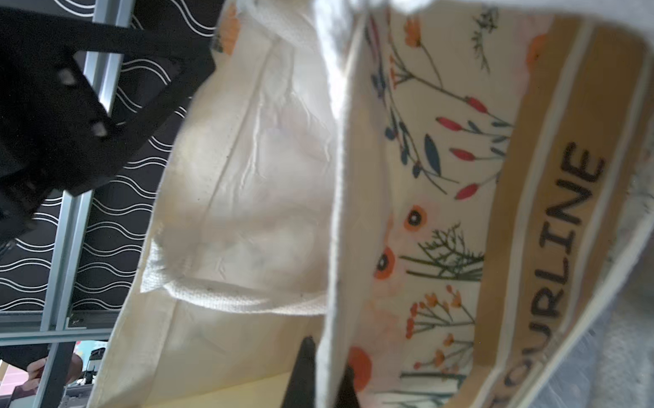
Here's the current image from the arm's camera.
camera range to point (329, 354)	7.4 centimetres.
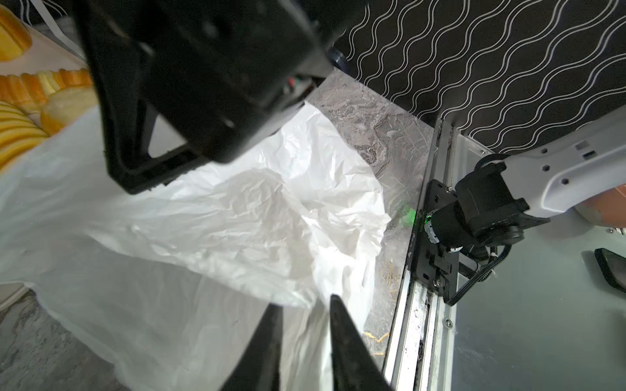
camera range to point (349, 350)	6.3 centimetres.
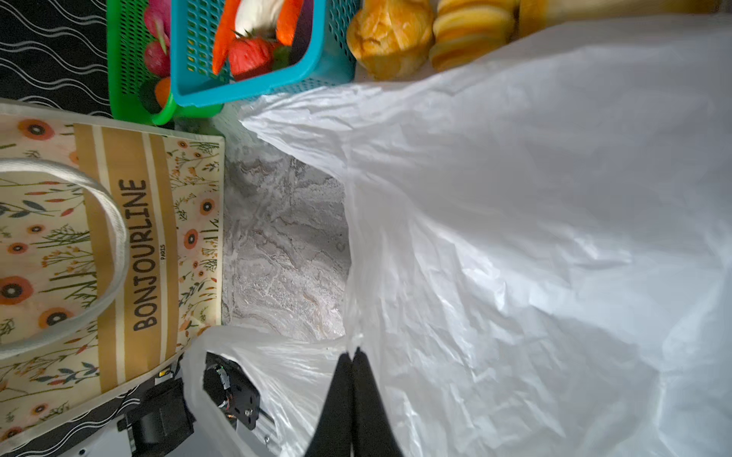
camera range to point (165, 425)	36.3 centimetres.
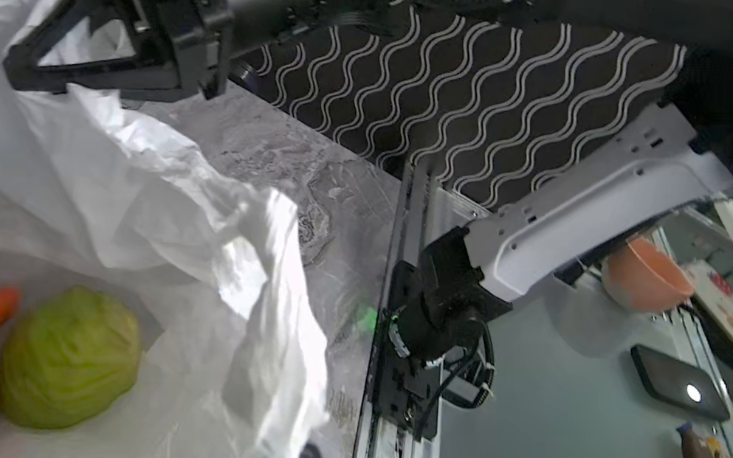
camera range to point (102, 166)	21.3 centimetres.
